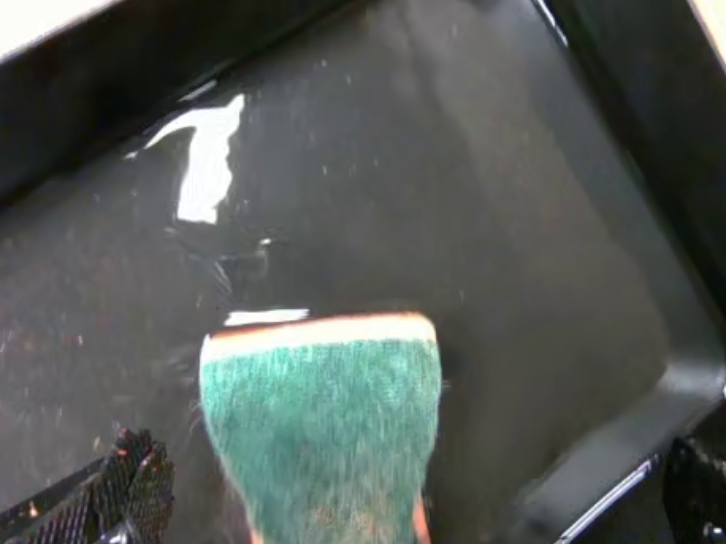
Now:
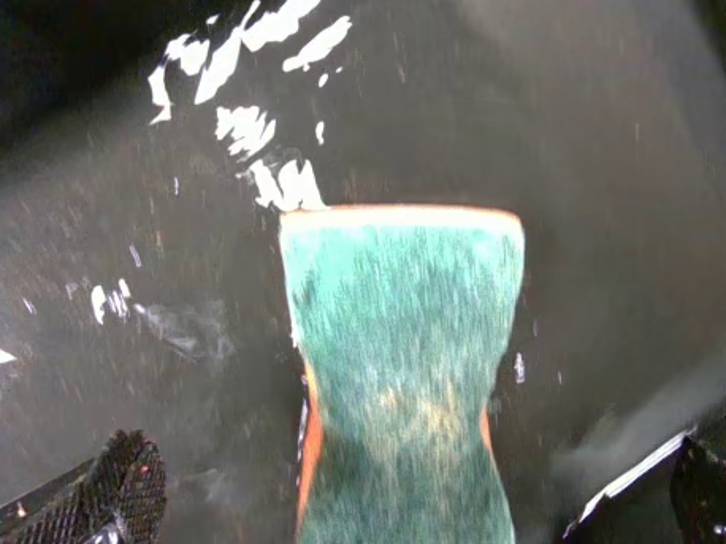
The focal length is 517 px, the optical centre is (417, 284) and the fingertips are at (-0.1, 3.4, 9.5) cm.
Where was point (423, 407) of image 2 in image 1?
[355, 517]
